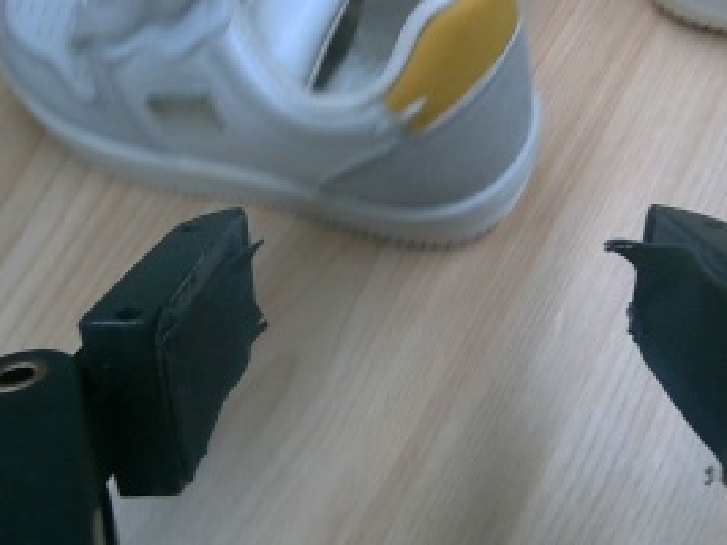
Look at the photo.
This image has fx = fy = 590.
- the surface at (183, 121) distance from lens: 159 mm
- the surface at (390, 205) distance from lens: 151 mm
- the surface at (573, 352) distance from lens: 154 mm
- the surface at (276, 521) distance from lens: 149 mm
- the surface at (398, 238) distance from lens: 168 mm
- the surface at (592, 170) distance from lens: 171 mm
